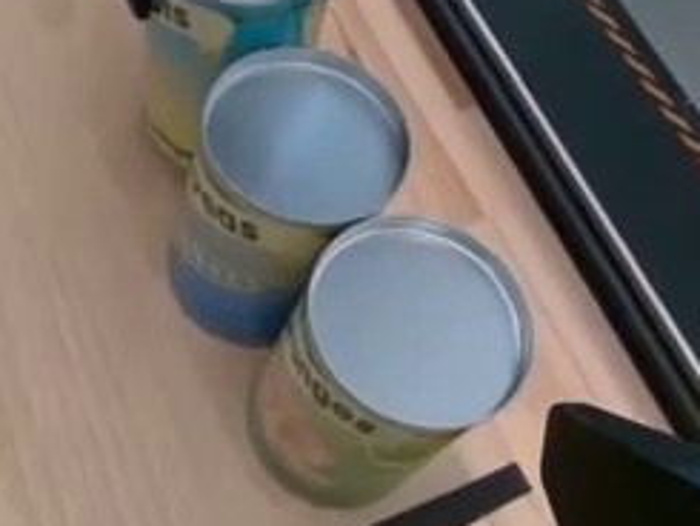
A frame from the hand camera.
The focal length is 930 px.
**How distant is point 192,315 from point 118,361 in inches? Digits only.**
1.3

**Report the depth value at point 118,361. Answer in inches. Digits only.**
13.5

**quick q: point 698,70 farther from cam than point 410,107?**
Yes

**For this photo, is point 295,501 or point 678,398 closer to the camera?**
point 295,501

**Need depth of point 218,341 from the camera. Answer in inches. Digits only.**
14.1

